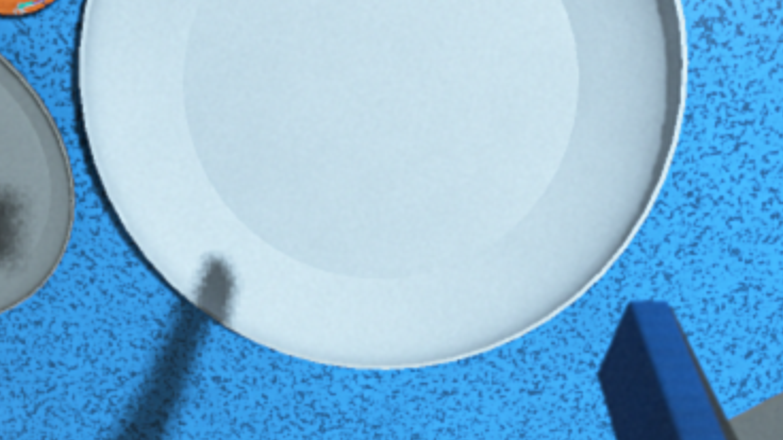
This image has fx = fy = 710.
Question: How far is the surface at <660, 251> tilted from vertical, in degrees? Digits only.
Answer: 90

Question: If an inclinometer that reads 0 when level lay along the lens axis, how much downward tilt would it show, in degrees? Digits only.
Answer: 69

